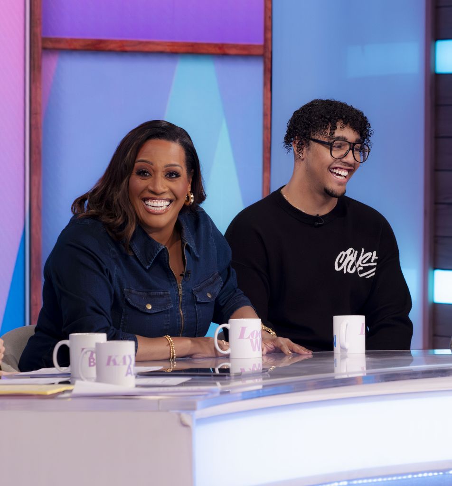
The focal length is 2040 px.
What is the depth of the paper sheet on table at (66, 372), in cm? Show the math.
Endpoints: (17, 373), (156, 370)
Physical size: about 34.2 cm
Apparent size = sqrt((156 - 17)^2 + (373 - 370)^2) = 139 px
Depth = focal length * physical size / apparent size = 2040 * 34.2 / 139 = 501.9 cm
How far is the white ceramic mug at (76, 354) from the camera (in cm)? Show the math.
Endpoints: (58, 342), (105, 342)
Physical size: about 11.4 cm
Apparent size = 105 - 58 = 47 px
Depth = focal length * physical size / apparent size = 2040 * 11.4 / 47 = 494.8 cm
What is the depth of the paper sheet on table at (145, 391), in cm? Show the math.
Endpoints: (72, 388), (218, 387)
Physical size: about 33.0 cm
Apparent size = sqrt((218 - 72)^2 + (388 - 387)^2) = 146 px
Depth = focal length * physical size / apparent size = 2040 * 33.0 / 146 = 461.1 cm
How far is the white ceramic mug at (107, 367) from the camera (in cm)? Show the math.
Endpoints: (78, 364), (135, 364)
Physical size: about 13.2 cm
Apparent size = 135 - 78 = 57 px
Depth = focal length * physical size / apparent size = 2040 * 13.2 / 57 = 472.4 cm
